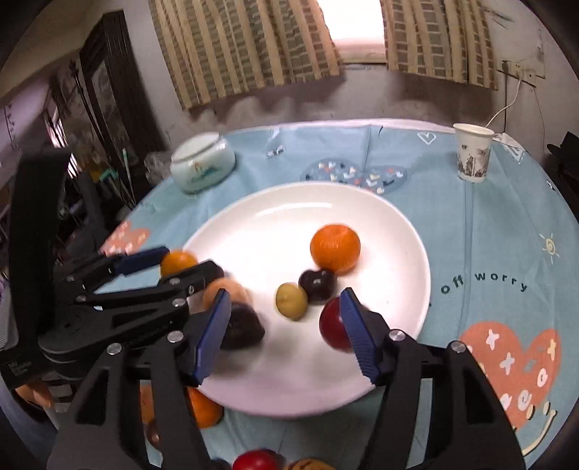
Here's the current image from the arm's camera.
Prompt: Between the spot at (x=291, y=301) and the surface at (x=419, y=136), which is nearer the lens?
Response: spot at (x=291, y=301)

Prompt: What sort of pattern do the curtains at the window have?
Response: They have vertical bands in beige and brown tones.

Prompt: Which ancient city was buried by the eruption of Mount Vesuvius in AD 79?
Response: Pompeii

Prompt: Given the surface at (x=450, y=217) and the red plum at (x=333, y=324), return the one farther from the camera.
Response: surface at (x=450, y=217)

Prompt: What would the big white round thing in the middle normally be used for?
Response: Holding or serving food

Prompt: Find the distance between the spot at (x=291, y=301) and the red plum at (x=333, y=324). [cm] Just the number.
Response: 4.1

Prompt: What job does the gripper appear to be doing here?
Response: Moving fruit with a bowl

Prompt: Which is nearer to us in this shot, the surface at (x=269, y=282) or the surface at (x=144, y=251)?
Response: surface at (x=144, y=251)

